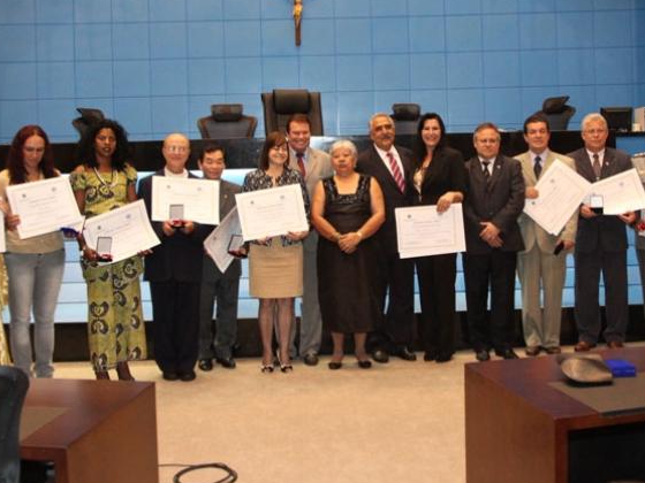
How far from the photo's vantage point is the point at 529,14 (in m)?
9.83

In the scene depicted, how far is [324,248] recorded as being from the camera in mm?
5433

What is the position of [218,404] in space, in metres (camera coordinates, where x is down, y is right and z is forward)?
(0.89, -0.57, 4.84)

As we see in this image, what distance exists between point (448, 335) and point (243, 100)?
520 cm

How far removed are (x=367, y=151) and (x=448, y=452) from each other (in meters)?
2.33

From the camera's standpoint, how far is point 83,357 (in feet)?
19.9

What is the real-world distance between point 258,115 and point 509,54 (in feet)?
10.0

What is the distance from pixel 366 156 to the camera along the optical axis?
5.64 m

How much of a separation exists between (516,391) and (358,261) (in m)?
3.00

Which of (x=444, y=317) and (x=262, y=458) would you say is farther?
(x=444, y=317)

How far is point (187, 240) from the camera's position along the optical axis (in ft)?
17.0

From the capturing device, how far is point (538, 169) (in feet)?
18.2

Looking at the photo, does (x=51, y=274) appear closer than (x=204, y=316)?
Yes

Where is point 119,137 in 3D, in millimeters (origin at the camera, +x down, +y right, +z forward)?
(-589, -1141, 4891)

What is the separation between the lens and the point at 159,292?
528 centimetres

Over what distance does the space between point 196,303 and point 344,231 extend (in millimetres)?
1004

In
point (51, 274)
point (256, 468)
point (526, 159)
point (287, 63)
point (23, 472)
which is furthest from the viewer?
point (287, 63)

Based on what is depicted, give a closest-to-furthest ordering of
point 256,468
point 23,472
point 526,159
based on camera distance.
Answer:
point 23,472 → point 256,468 → point 526,159

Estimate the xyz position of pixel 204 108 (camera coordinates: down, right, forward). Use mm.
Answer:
(-1540, -1361, 9986)

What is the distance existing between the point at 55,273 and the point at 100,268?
0.81 ft

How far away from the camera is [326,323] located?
550 centimetres

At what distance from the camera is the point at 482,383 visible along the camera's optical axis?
262cm
